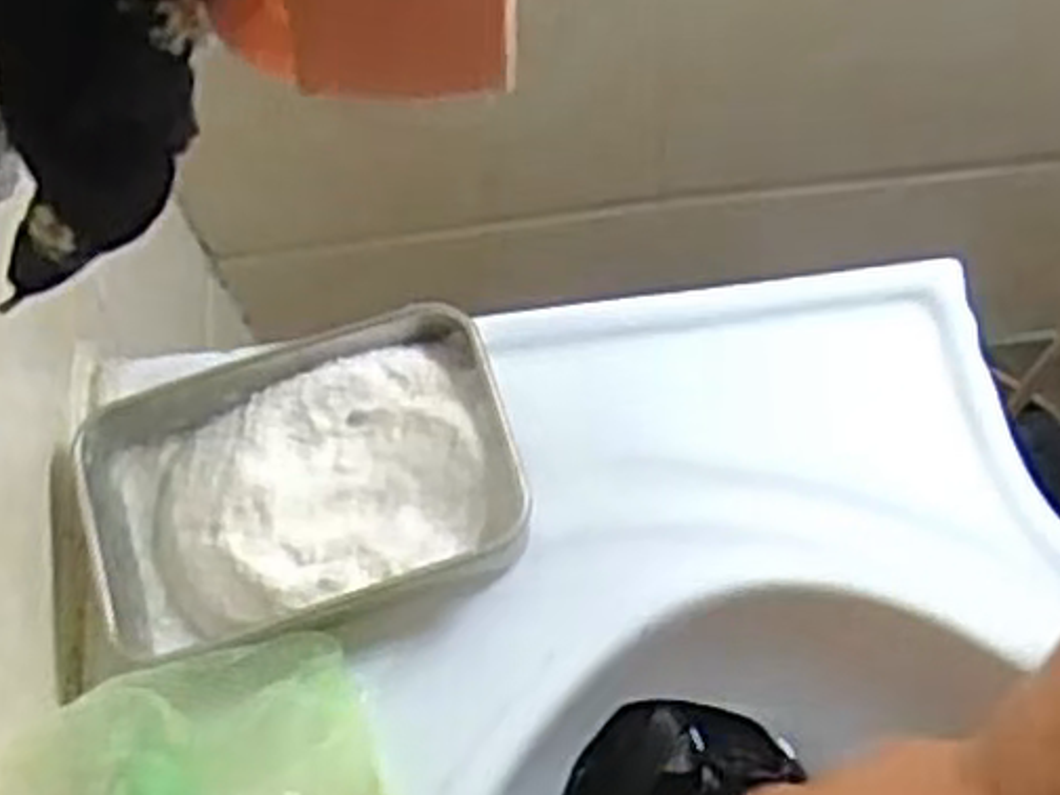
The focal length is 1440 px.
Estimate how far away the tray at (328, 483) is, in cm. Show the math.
Endpoints: (87, 549), (512, 428)
Real size ≈ 15.9 cm
Size in the image = √((512 − 87)² + (549 − 428)²) = 442 px
Depth = focal length × real size ÷ size in the image = 1440 × 15.9 ÷ 442 = 51.8 cm
